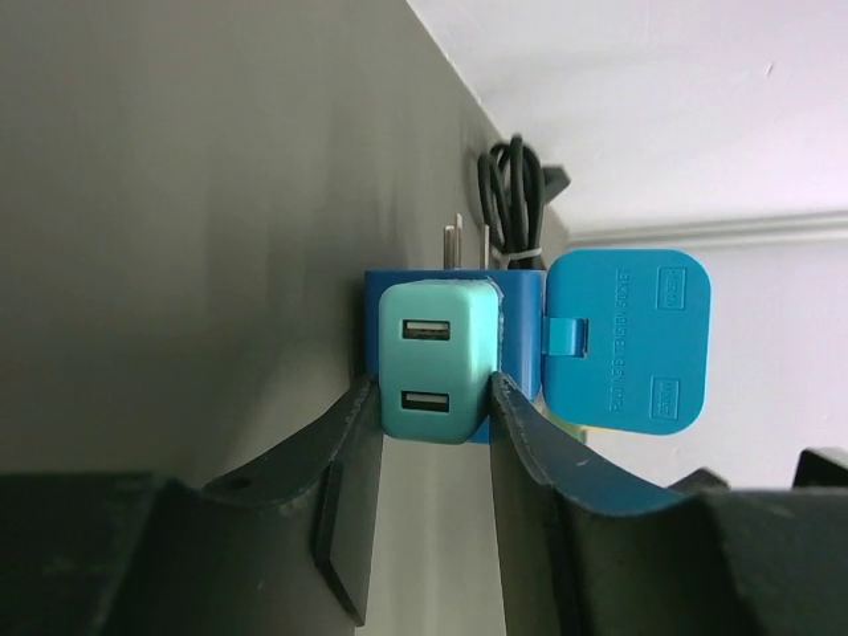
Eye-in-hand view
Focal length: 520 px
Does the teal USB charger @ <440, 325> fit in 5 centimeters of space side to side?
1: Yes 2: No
1
